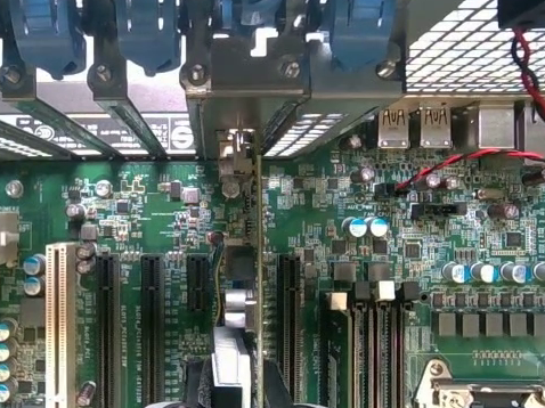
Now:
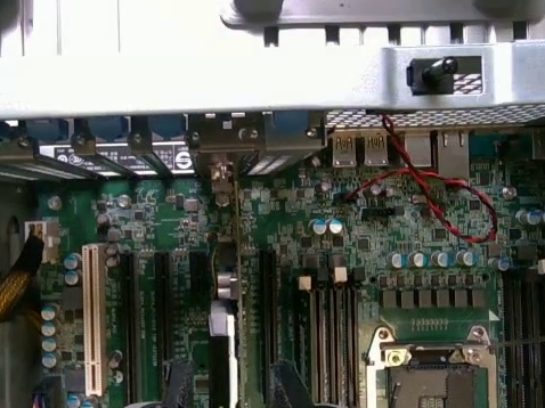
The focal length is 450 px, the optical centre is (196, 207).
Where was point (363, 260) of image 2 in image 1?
[411, 272]
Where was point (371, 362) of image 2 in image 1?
[420, 406]
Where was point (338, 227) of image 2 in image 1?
[381, 228]
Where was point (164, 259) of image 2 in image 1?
[154, 264]
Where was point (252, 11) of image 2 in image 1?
out of view
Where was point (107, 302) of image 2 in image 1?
[79, 318]
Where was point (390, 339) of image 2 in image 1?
[446, 375]
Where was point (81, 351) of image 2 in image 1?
[43, 382]
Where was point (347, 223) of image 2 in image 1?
[392, 224]
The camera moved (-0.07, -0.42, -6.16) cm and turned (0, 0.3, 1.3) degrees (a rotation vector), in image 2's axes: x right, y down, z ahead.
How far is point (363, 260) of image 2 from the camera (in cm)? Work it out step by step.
Same point in image 1: (411, 272)
Lens distortion: small
With the camera's turn undone = (411, 272) rotated by (0, -0.3, -1.3) degrees = (410, 267)
Disparity in x = 410 - 363 = 47 px
Pixels from centre = 410 - 196 = 214 px
Depth = (focal length * move right - pixels from centre * move ahead) / disparity = (450 * (-0.07) - 214 * (-6.16)) / 47 = (-31.5 - (-1318.24)) / 47 = 1286.74 / 47 = 27.4 cm
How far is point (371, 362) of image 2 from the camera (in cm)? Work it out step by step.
Same point in image 1: (420, 406)
Lens distortion: small
With the camera's turn undone = (420, 406) rotated by (0, -0.3, -1.3) degrees = (422, 400)
Disparity in x = 422 - 371 = 51 px
Pixels from centre = 422 - 196 = 226 px
Depth = (focal length * move right - pixels from centre * move ahead) / disparity = (450 * (-0.07) - 226 * (-6.16)) / 51 = (-31.5 - (-1392.16)) / 51 = 1360.66 / 51 = 26.7 cm
